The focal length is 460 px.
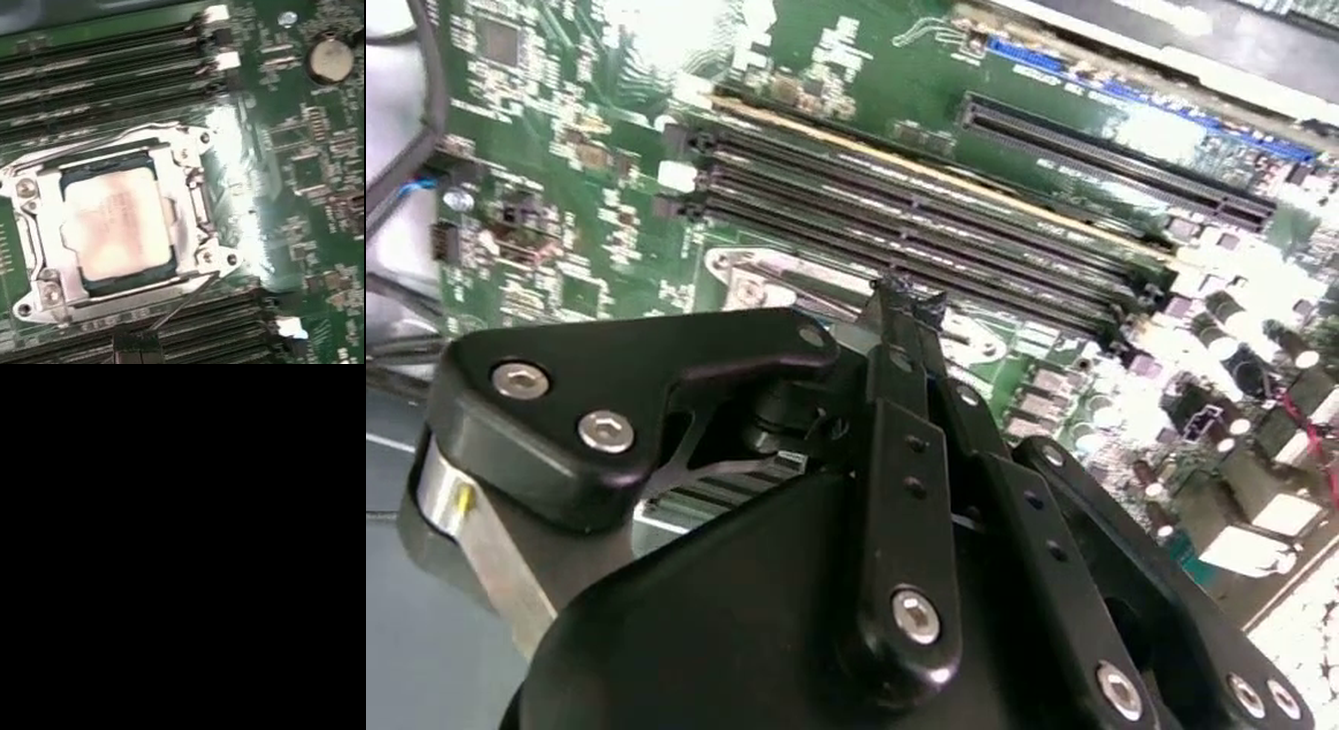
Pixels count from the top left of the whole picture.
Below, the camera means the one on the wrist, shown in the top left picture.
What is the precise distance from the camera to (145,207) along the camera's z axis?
19.6 cm

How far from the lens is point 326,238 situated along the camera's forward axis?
0.225 meters

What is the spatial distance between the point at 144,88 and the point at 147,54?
15 mm

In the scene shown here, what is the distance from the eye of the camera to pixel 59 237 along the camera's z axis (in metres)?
0.188

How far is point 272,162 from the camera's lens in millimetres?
219

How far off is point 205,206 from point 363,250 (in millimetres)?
81

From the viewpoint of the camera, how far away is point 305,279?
22.2 cm

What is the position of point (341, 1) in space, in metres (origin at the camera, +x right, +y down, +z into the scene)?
(0.074, -0.085, 0.227)

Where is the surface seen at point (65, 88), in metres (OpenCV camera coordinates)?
(-0.051, -0.041, 0.194)

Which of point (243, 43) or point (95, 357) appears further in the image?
point (243, 43)

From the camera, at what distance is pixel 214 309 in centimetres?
20.7

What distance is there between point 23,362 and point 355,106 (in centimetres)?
19.1

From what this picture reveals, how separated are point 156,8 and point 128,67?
3.1 centimetres

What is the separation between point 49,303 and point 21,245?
0.089 feet

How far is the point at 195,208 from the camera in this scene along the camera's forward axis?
20.3cm

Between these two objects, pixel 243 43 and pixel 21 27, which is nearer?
pixel 21 27

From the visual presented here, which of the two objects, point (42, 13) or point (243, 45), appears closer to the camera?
point (42, 13)

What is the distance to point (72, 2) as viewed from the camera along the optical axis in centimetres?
18.1

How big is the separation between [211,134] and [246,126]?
0.018 metres

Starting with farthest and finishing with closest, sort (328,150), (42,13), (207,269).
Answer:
(328,150), (207,269), (42,13)

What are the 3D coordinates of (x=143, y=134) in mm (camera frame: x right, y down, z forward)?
(-17, -21, 201)

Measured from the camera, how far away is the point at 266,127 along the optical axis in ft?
0.717

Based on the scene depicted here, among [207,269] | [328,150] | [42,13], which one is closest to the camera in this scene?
[42,13]
